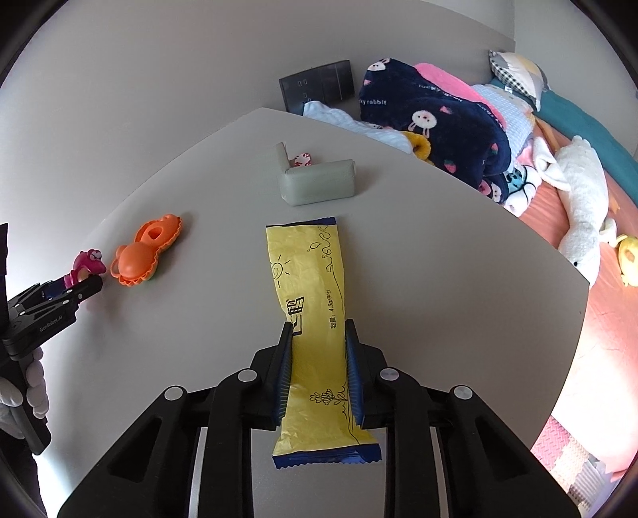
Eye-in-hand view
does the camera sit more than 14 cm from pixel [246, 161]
Yes.
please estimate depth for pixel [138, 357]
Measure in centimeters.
14.1 cm.
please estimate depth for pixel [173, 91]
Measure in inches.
8.9 in.
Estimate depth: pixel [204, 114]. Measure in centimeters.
28.5 cm.
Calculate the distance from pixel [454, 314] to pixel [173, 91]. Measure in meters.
0.403 m.
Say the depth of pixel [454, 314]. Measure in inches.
5.1 in.
